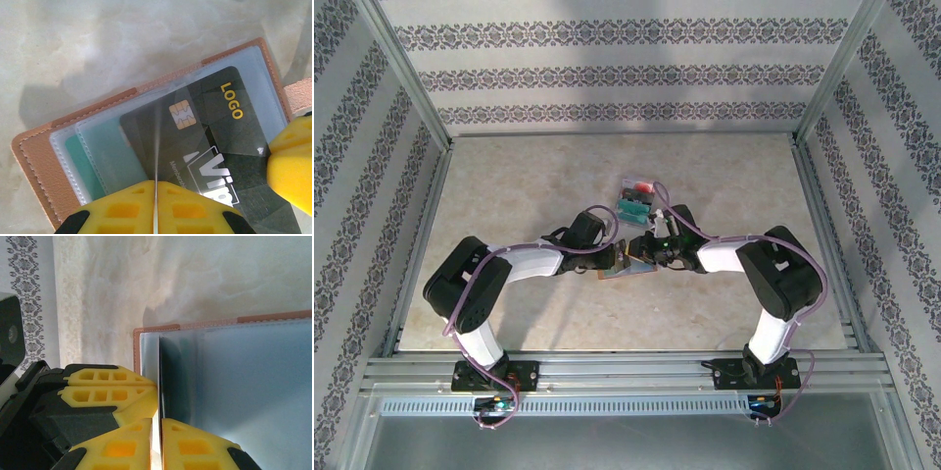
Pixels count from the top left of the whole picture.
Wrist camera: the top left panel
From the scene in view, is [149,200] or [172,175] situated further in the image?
[172,175]

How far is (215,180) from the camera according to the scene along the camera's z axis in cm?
9.4

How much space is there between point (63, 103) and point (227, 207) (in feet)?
0.258

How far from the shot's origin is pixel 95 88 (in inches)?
3.71

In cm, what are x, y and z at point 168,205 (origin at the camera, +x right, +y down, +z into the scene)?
(0.4, 3.0, 6.7)

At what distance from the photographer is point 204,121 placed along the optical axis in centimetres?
9.5

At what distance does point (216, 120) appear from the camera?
3.76 inches

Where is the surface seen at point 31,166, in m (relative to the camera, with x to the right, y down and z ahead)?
(-0.052, 0.020, 0.081)

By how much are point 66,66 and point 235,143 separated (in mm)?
87

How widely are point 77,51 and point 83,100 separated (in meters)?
0.023

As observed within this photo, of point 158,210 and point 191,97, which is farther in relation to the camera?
point 191,97

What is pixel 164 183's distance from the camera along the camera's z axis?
0.281 ft

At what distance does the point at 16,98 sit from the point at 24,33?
2.8 cm

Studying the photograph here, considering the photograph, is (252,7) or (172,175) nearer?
(172,175)

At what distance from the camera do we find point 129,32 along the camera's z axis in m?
0.102

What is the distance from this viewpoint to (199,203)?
70 mm

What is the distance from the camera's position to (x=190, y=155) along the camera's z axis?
0.306ft
